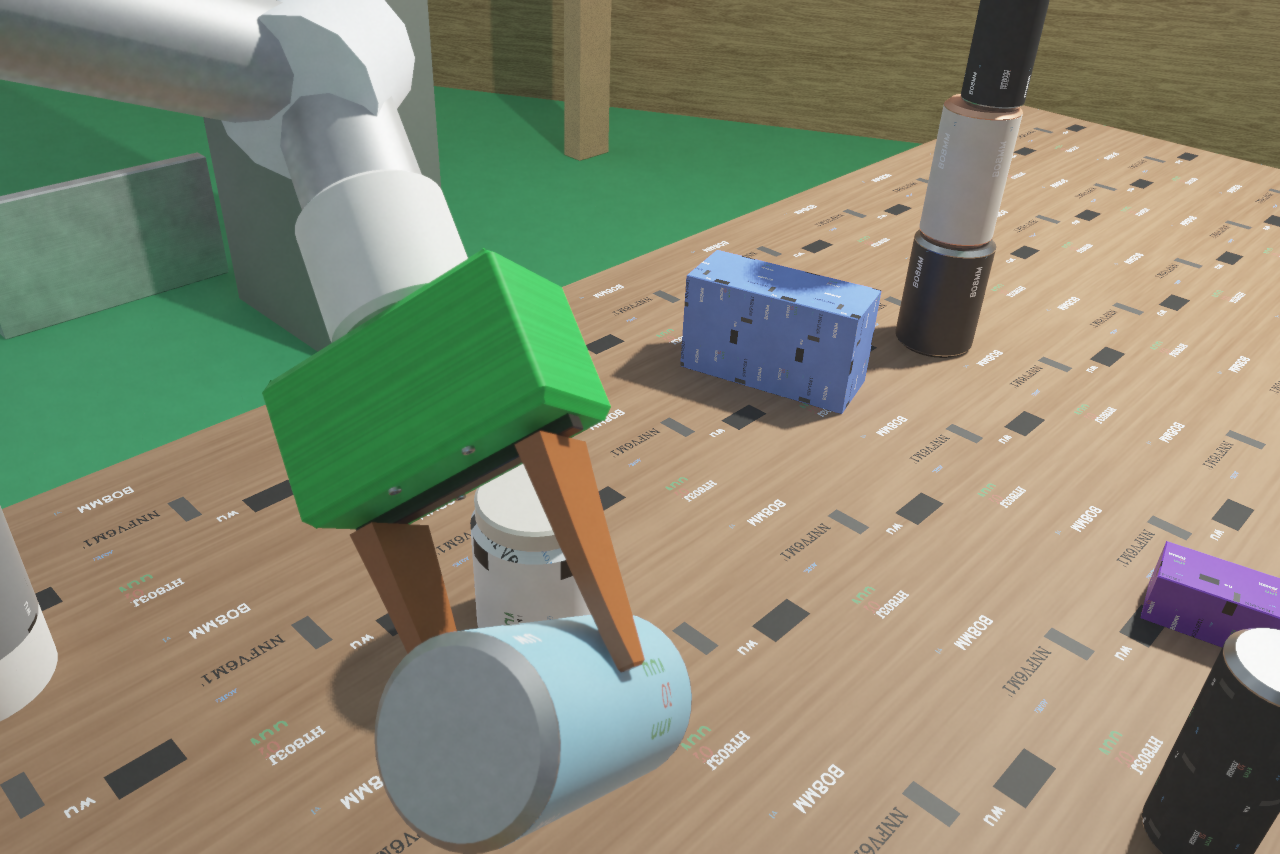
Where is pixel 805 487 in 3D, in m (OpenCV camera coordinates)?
(0.129, 0.047, 0.799)

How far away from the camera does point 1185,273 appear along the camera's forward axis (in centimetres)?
116.5

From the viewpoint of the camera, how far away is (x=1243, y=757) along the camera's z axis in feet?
1.58

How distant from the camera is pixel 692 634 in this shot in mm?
662

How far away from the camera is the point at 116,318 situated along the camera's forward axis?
7.711 feet

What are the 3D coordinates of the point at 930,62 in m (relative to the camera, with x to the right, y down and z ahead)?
(0.988, -1.240, 3.481)

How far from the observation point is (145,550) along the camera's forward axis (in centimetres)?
71.0

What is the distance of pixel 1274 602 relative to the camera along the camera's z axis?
65.2 centimetres

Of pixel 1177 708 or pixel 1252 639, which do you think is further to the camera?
pixel 1177 708

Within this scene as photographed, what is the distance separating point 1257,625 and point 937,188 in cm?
44.4

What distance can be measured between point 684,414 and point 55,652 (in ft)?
1.62

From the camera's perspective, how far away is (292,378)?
391 millimetres

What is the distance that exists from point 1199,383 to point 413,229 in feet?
2.73

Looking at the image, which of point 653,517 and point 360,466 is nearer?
point 360,466

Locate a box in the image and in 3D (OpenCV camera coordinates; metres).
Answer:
(778, 329), at (0.119, -0.084, 0.878)

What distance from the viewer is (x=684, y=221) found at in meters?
2.96

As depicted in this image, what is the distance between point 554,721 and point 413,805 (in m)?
0.05

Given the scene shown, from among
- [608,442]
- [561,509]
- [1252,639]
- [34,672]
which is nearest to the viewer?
[561,509]
